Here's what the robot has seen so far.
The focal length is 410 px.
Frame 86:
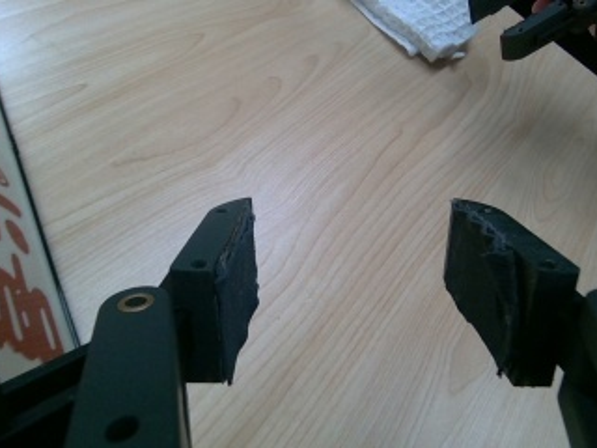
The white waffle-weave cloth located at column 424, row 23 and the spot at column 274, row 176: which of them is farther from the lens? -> The white waffle-weave cloth located at column 424, row 23
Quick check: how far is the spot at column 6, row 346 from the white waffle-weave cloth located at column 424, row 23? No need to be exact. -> About 0.39 metres
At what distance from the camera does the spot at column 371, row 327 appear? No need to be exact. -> About 0.23 metres
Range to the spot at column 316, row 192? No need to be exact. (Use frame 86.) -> About 0.26 metres
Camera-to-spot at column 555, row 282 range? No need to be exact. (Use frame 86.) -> About 0.07 metres
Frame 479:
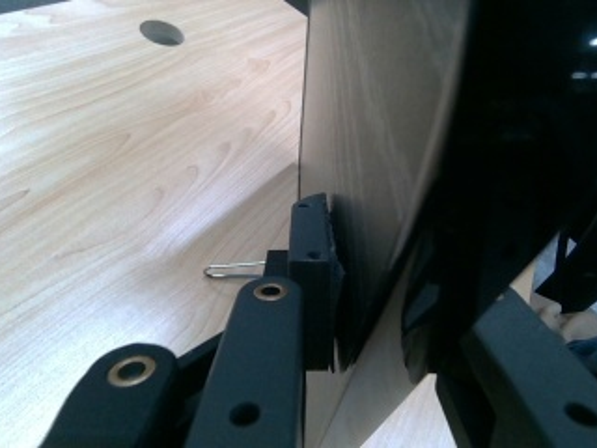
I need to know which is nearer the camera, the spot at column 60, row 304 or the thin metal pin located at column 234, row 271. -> The spot at column 60, row 304
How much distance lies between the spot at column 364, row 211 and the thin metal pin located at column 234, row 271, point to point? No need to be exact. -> About 0.26 metres
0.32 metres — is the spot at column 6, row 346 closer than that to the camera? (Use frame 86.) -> Yes
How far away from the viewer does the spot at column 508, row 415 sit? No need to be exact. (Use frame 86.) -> About 0.23 metres
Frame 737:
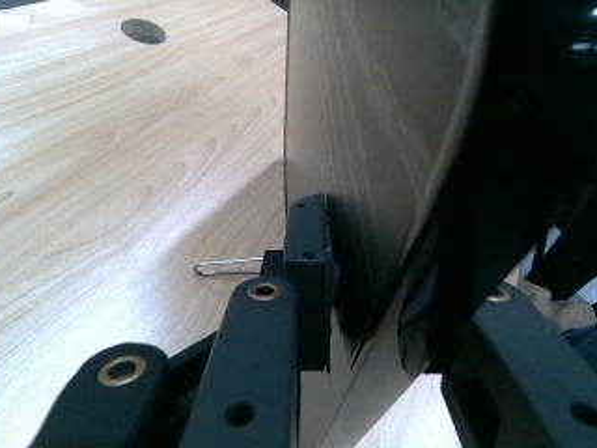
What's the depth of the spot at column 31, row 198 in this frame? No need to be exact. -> About 0.30 metres
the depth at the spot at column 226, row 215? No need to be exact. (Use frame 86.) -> About 0.10 metres
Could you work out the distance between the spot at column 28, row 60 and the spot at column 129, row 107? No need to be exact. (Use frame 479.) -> About 0.10 metres
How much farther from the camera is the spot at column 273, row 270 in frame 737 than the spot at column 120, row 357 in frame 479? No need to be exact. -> 0.03 metres
